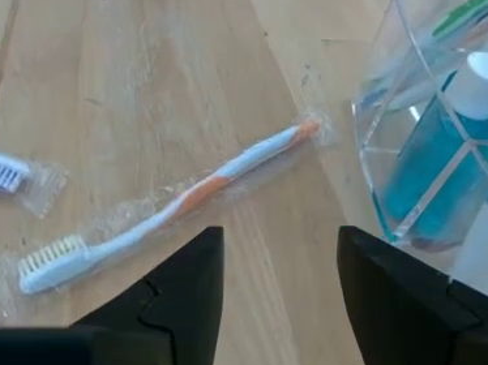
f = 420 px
Work out how far the gripper fingertips are from the wrapped white-and-orange toothbrush @ x=167, y=215. Reply in plain English.
The Euclidean distance from the gripper fingertips to the wrapped white-and-orange toothbrush @ x=167, y=215 is 104 mm.
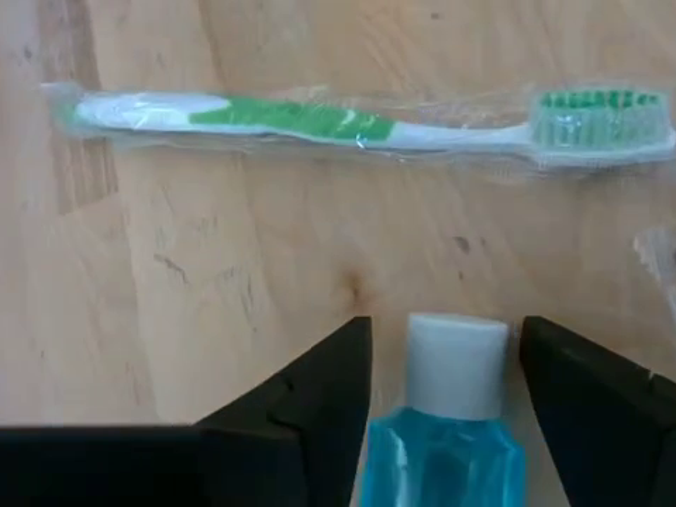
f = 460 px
Work out how far the gripper fingertips are from the blue white-capped tube @ x=447, y=409. Reply in plain English.
The Euclidean distance from the gripper fingertips to the blue white-capped tube @ x=447, y=409 is 21 mm.
